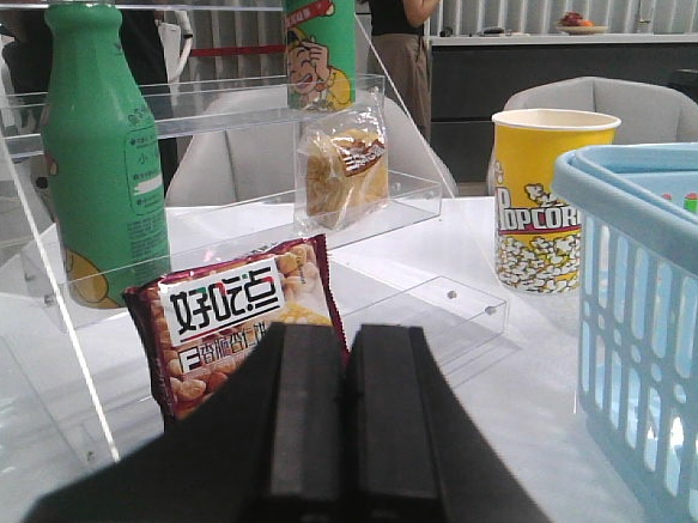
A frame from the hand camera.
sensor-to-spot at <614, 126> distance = 55.1cm
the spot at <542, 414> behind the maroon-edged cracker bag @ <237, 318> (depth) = 6.6cm
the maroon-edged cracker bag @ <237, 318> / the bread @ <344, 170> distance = 16.7cm
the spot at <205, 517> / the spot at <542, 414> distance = 41.2cm
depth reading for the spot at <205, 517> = 6.3cm
